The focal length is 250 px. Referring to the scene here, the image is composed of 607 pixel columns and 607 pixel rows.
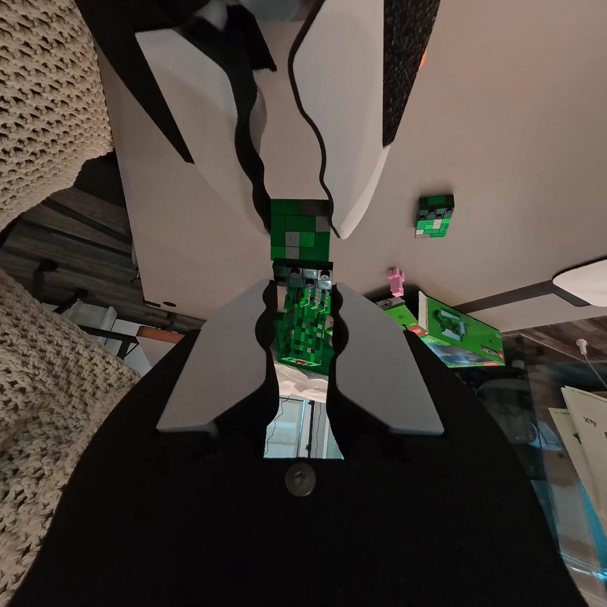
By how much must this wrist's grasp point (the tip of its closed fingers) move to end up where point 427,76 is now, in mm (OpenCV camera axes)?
(84, -146, 31)

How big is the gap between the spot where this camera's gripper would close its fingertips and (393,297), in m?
0.349

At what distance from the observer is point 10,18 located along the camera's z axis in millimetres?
122

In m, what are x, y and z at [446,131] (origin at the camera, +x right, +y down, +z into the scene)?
(0.115, -0.138, 0.205)

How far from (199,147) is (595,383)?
452.4 cm

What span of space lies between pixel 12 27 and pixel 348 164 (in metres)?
0.181

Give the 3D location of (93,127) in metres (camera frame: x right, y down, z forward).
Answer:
(-0.173, -0.144, 0.209)

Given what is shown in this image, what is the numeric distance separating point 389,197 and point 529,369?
3.683m

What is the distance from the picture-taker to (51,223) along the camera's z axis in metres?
1.655

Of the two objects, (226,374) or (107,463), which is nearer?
(107,463)

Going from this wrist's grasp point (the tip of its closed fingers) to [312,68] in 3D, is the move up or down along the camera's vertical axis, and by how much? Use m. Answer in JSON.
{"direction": "up", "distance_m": 0.059}

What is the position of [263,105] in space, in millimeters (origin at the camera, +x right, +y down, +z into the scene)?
(-23, -115, 148)

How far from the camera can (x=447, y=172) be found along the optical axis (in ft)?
0.780

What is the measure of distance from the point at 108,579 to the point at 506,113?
0.295m

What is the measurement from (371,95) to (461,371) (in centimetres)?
379.3

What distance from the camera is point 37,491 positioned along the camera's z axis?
0.169 meters

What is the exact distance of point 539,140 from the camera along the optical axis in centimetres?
20.1

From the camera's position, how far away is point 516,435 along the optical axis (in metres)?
2.812

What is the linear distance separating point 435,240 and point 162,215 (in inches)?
14.44

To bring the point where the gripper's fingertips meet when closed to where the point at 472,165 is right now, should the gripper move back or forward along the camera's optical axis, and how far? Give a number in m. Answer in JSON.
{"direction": "forward", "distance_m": 0.084}

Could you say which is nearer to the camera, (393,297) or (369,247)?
(369,247)

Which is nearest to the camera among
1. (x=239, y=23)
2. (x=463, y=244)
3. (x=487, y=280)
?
(x=239, y=23)

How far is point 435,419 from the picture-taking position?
64 mm

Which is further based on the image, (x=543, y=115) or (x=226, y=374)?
(x=543, y=115)

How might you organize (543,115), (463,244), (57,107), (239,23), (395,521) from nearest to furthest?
(395,521) < (239,23) < (57,107) < (543,115) < (463,244)

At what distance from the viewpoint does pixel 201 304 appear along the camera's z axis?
0.673 meters

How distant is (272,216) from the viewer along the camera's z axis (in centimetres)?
13.4
